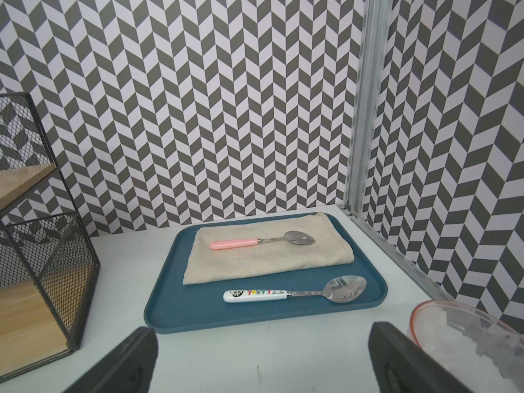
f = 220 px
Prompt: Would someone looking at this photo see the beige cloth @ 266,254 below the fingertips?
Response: No.

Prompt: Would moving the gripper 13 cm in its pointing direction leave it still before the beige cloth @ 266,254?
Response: Yes.

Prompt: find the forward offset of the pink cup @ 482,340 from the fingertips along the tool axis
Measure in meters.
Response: 0.047 m.

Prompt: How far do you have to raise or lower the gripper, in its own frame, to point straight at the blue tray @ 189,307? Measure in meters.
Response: Down 0.154 m.

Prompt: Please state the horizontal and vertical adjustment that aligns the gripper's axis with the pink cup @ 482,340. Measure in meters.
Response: Right 0.181 m, then down 0.076 m.

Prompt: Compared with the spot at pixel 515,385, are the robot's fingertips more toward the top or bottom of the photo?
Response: Top.

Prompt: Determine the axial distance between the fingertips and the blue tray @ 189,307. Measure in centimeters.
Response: 13.9 cm.

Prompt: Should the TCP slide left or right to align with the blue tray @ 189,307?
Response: Left.

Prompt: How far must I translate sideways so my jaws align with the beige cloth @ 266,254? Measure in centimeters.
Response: Right 3.4 cm.

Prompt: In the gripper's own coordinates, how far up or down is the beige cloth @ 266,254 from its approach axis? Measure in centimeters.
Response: Down 14.2 cm.

